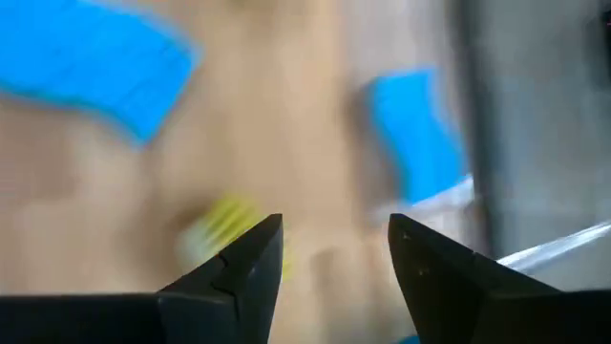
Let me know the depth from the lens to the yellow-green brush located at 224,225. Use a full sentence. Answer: The camera is separated from the yellow-green brush located at 224,225 by 18.0 cm.
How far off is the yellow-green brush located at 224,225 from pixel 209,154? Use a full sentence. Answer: The estimated distance from the yellow-green brush located at 224,225 to pixel 209,154 is 5.0 cm.
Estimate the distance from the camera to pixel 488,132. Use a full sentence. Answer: By my estimate, pixel 488,132 is 30.4 cm from the camera.
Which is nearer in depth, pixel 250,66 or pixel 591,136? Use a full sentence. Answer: Of pixel 250,66 and pixel 591,136, the camera is closer to pixel 250,66.
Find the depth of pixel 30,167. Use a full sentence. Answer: Measured from the camera, pixel 30,167 is 16.4 cm away.
